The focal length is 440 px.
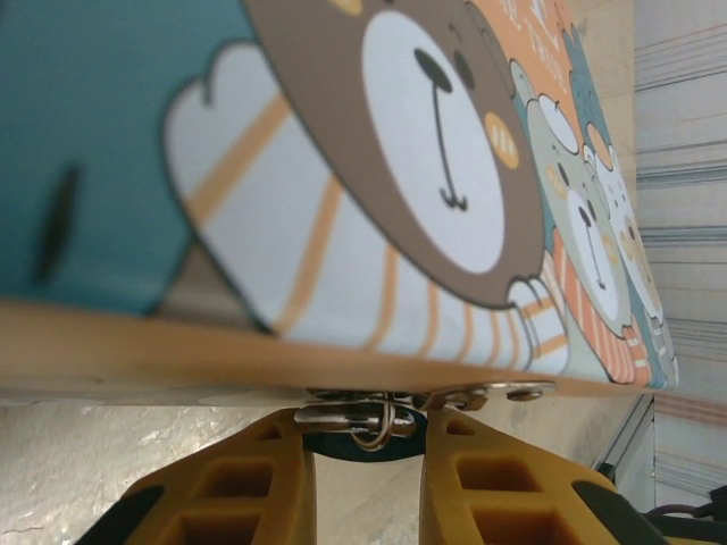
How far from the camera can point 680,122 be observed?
50.5 centimetres

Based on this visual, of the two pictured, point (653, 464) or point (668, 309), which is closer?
point (668, 309)

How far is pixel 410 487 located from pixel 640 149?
522 mm

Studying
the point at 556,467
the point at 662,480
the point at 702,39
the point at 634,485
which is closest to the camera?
the point at 556,467

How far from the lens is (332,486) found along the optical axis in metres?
0.173

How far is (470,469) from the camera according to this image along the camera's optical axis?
7.1 cm

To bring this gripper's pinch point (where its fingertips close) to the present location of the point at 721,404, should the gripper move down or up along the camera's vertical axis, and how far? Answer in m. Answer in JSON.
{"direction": "down", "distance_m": 0.133}

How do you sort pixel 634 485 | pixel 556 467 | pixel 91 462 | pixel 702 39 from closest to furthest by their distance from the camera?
1. pixel 556 467
2. pixel 91 462
3. pixel 702 39
4. pixel 634 485

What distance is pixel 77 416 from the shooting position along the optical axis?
0.109 meters

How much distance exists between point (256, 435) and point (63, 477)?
6.4cm

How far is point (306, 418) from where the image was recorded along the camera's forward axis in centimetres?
7.9

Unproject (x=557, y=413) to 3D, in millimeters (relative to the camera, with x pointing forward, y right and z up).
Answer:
(341, 154, -112)

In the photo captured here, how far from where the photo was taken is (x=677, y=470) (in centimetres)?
59.3

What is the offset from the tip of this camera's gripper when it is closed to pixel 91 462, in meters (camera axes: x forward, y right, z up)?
(0.018, -0.069, -0.015)

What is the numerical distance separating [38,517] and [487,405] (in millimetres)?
219

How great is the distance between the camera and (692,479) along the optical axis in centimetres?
58.2

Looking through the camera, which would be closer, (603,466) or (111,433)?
(111,433)

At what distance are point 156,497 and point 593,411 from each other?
0.437m

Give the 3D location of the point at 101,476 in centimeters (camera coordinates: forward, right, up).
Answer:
(11.4, -6.7, -5.4)

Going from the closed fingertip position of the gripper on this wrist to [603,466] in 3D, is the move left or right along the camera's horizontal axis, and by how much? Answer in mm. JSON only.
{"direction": "right", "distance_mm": 240}

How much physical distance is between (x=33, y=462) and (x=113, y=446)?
17mm

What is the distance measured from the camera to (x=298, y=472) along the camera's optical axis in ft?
0.219

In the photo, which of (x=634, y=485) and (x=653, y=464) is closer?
(x=634, y=485)

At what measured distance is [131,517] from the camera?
0.187ft

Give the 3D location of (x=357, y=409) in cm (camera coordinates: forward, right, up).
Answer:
(7.7, 0.0, -2.4)

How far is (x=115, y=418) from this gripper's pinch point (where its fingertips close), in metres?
0.069

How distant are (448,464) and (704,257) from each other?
60.0cm
